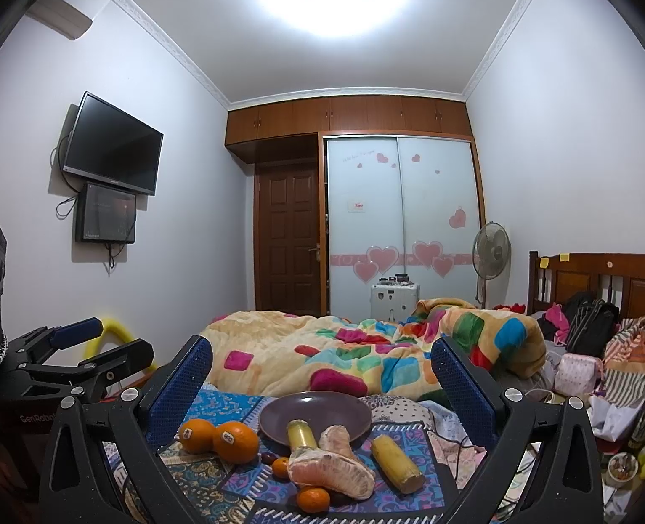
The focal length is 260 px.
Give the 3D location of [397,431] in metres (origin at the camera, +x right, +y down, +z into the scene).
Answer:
(0.126, 0.280, 0.352)

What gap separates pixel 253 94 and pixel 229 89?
0.912ft

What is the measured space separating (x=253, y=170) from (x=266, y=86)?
1141 millimetres

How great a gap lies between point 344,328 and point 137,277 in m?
1.28

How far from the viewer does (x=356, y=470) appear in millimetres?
236

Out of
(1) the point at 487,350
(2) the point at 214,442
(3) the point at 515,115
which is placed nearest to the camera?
(2) the point at 214,442

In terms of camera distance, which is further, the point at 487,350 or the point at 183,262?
the point at 183,262

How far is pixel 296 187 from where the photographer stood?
297.3 cm

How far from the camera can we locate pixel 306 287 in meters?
2.95

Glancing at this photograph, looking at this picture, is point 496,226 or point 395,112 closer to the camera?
point 496,226

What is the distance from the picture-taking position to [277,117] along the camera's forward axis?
7.709ft

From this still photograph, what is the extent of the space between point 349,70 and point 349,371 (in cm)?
240.1

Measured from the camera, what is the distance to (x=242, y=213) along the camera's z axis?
297.0 centimetres

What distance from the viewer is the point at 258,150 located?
2.64 meters

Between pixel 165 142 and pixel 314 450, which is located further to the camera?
pixel 165 142

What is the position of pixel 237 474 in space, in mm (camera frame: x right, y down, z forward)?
(-115, 286, 250)

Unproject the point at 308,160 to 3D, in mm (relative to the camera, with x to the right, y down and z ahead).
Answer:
(-169, -1215, 2946)

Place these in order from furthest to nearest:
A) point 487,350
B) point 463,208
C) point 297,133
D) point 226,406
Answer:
point 297,133, point 463,208, point 487,350, point 226,406

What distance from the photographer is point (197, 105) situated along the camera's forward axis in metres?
1.83

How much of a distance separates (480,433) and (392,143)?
8.371ft

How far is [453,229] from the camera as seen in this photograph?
2152 millimetres

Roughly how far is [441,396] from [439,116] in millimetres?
2537

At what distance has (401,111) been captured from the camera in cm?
218.1
